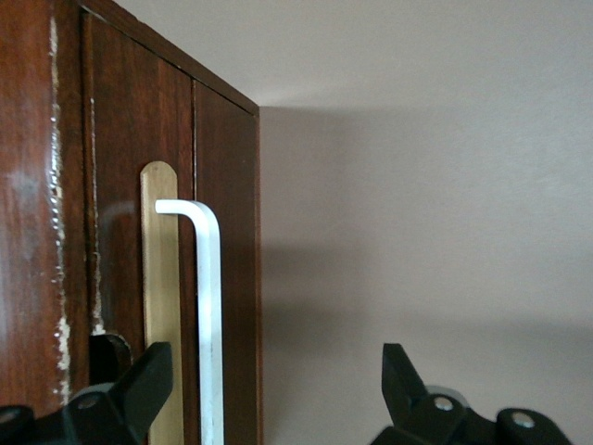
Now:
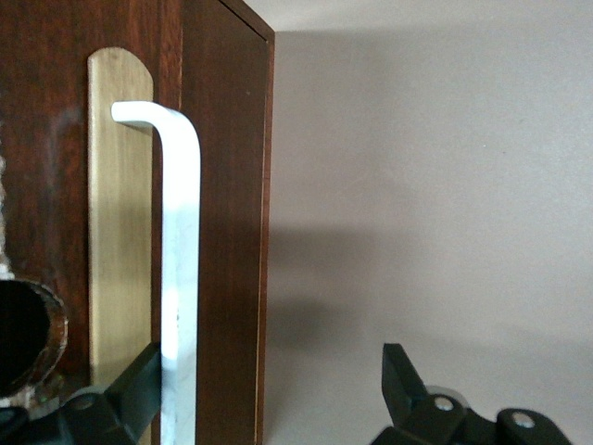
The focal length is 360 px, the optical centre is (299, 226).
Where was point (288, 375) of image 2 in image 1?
[283, 376]
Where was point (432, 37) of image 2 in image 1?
[381, 117]
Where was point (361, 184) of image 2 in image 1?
[335, 224]
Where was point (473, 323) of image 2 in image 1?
[420, 323]
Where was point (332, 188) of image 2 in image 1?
[312, 227]
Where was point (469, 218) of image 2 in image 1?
[414, 247]
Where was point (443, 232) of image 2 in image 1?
[396, 258]
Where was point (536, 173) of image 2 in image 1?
[457, 215]
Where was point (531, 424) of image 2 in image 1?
on the gripper
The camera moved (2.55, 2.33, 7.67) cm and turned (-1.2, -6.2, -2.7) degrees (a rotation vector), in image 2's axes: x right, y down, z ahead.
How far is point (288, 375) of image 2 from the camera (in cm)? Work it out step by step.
Match in image 1: (283, 376)
Lens distortion: small
Corrected for the turn = (283, 376) rotated by (1.2, 6.2, 2.7) degrees = (315, 367)
Parallax in x = 315 - 288 = 27 px
Pixels from centre = 315 - 299 = 16 px
Depth = (focal length · move right - pixels from centre · move ahead) / parallax = (360 · 2.55 - 16 · 7.67) / 27 = (918 - 122.72) / 27 = 795.28 / 27 = 29.5 cm
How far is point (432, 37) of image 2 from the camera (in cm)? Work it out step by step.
Match in image 1: (381, 117)
Lens distortion: small
Corrected for the turn = (381, 117) rotated by (1.2, 6.2, 2.7) degrees = (429, 110)
Parallax in y = 110 - 37 = 73 px
Pixels from centre = 110 - 226 = -116 px
Depth = (focal length · move down - pixels from centre · move ahead) / parallax = (360 · 2.33 - (-116) · 7.67) / 73 = (838.8 - (-889.72)) / 73 = 1728.52 / 73 = 23.7 cm
